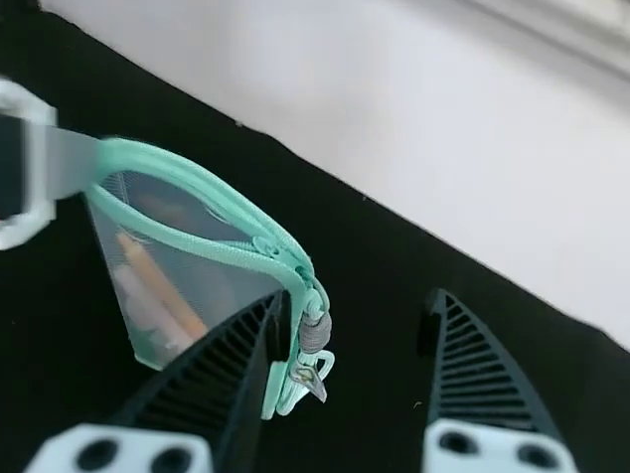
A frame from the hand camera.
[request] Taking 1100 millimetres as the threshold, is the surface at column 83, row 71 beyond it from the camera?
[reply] no
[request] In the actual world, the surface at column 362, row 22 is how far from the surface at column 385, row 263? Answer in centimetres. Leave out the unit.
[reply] 22.5
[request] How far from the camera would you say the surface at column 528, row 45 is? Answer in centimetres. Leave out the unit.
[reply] 31.6
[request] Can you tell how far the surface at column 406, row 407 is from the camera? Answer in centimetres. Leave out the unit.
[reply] 37.1
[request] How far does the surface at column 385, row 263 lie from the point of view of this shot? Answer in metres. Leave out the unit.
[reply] 0.458
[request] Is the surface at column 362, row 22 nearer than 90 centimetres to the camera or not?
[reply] yes
